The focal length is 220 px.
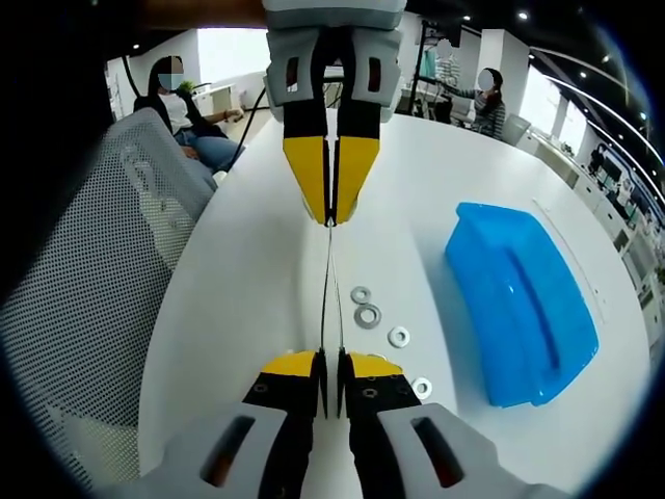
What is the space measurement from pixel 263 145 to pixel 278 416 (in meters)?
0.416

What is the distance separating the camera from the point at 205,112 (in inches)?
91.62

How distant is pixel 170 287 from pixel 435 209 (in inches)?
11.65

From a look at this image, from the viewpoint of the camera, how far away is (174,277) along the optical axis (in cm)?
16.4

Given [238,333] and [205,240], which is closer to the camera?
[238,333]

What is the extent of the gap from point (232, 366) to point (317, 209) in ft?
0.377

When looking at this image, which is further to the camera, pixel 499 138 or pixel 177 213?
pixel 499 138

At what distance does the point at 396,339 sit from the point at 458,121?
380.4 cm

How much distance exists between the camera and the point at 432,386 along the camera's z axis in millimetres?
116

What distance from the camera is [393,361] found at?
0.425 ft

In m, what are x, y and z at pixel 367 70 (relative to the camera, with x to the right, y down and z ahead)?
(0.018, -0.101, 0.088)

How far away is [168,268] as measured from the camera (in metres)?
0.195

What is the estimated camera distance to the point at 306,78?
0.295ft

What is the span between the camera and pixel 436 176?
302 mm

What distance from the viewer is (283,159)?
31.4 cm

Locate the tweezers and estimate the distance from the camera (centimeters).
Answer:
[327, 282], 17.0 centimeters

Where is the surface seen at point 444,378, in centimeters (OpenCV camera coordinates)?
(7.6, 8.6, 11.9)

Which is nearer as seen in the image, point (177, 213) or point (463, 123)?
point (177, 213)
